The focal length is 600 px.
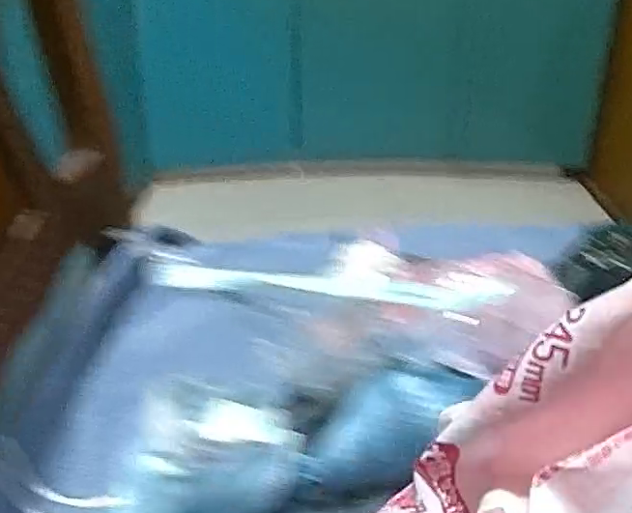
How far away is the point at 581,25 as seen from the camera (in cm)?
142.1

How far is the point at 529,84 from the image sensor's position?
1.52 metres

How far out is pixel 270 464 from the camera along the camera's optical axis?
22.4 centimetres

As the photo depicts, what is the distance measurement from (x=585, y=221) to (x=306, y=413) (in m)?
1.38

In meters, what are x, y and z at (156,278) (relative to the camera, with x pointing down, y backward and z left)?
(0.012, -0.420, 0.116)

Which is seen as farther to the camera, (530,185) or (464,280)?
(530,185)

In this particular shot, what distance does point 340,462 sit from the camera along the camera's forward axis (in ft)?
0.76

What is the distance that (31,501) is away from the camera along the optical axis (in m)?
0.24

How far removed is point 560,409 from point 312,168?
5.264 ft

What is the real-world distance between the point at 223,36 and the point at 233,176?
0.40m

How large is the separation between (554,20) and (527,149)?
1.275 feet

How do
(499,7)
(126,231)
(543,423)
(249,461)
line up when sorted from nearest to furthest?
1. (543,423)
2. (249,461)
3. (126,231)
4. (499,7)

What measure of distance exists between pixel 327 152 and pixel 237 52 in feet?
1.24

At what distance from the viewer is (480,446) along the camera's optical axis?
9.6 centimetres

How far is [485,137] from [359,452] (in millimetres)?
1500

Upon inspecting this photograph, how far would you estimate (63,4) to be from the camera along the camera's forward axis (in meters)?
0.34

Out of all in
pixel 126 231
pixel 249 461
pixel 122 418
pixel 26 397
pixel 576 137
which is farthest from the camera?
pixel 576 137

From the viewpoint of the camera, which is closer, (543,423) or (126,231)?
(543,423)

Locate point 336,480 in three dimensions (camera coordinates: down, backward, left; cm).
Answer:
(9.0, -23.0, -0.7)

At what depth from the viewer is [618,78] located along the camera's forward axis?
56.32 inches

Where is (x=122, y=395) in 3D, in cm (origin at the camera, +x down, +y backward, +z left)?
(7.1, -31.7, 11.1)

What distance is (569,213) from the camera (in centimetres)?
147.1
